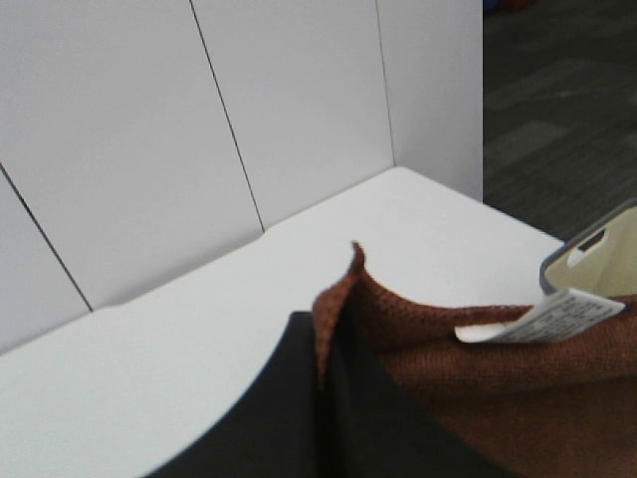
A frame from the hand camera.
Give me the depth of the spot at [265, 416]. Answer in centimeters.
7.4 centimeters
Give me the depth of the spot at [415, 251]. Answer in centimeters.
100.3 centimeters
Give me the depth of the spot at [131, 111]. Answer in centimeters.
88.0 centimeters
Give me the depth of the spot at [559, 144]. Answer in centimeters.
270.6 centimeters
